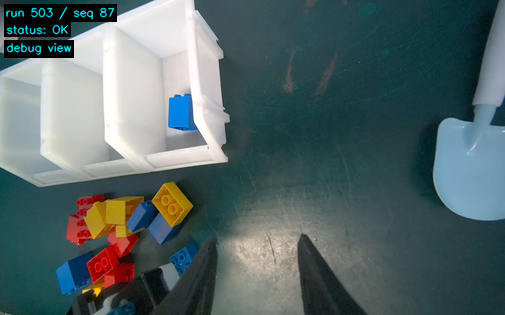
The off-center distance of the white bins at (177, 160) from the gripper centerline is 9 cm left.
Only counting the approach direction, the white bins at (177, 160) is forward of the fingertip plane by 13 cm.
